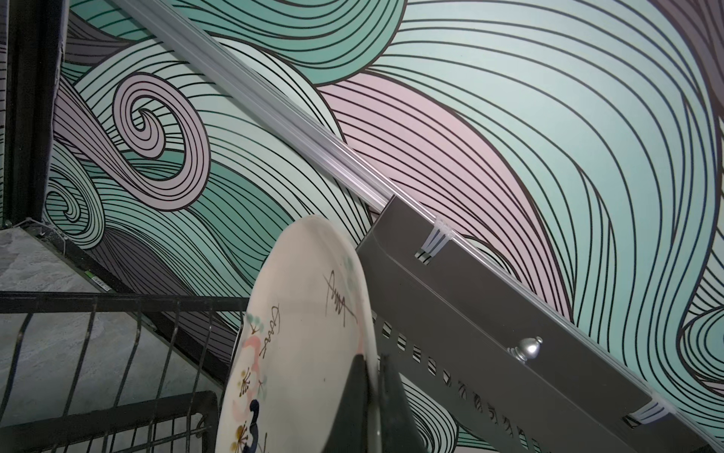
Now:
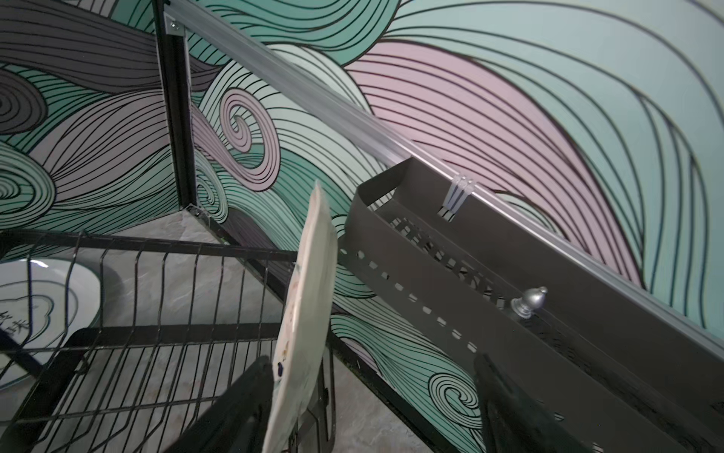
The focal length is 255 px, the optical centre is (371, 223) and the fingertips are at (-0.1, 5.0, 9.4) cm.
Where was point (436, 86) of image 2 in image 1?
[420, 130]
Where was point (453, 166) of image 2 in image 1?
[429, 209]
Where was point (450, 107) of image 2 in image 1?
[432, 154]
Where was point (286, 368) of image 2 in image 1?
out of view
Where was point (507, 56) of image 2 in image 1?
[488, 118]
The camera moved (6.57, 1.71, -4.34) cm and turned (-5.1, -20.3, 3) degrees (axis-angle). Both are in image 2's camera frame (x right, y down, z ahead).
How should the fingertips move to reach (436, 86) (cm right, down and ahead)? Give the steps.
Same point in image 1: (420, 130)
Lens distortion: small
Corrected for the turn = (420, 130) rotated by (5.1, 20.3, -3) degrees = (523, 81)
Parallax in x = 523 − 436 = 87 px
Pixels from centre = 523 − 371 = 152 px
Depth = (focal length × move right − pixels from centre × move ahead) / parallax = (255 × 6.57 − 152 × (-4.34)) / 87 = (1675.35 − (-659.68)) / 87 = 2335.03 / 87 = 26.8 cm
Right of the camera ≈ 6.8 cm
Down from the camera ≈ -13.4 cm
From the fingertips = (right, down, depth) − fingertips = (6.8, -13.4, 26.8) − (-0.1, 5.0, 9.4) = (6.9, -18.4, 17.4) cm
Would closing now pinch that exact spot? no
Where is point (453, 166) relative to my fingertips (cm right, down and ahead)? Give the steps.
Same point in image 1: (429, 209)
Lens distortion: small
Corrected for the turn = (429, 209) rotated by (5.1, 20.3, -3) degrees = (537, 175)
Parallax in x = 537 − 453 = 84 px
Pixels from centre = 537 − 371 = 166 px
Depth = (focal length × move right − pixels from centre × move ahead) / parallax = (255 × 6.57 − 166 × (-4.34)) / 84 = (1675.35 − (-720.44)) / 84 = 2395.79 / 84 = 28.5 cm
Right of the camera ≈ 9.1 cm
Down from the camera ≈ -6.0 cm
From the fingertips = (right, down, depth) − fingertips = (9.1, -6.0, 28.5) − (-0.1, 5.0, 9.4) = (9.2, -11.0, 19.1) cm
Would closing now pinch that exact spot? no
